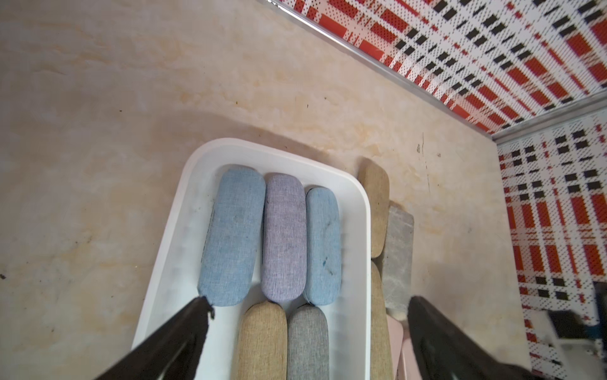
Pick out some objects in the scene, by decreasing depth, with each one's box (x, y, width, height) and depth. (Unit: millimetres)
- blue fabric glasses case: [304, 187, 38, 119], 297 mm
- blue fabric glasses case: [198, 167, 68, 140], 254 mm
- white plastic tray: [132, 138, 239, 242], 244 mm

